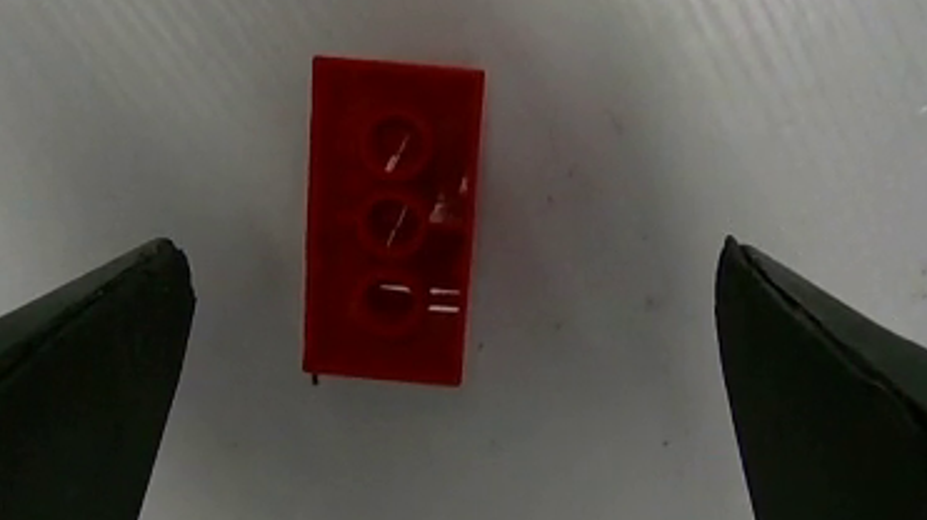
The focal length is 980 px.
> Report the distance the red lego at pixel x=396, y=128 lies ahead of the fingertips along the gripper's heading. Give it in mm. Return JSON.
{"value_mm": 38}
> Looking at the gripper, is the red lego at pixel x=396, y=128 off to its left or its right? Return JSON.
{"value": "left"}
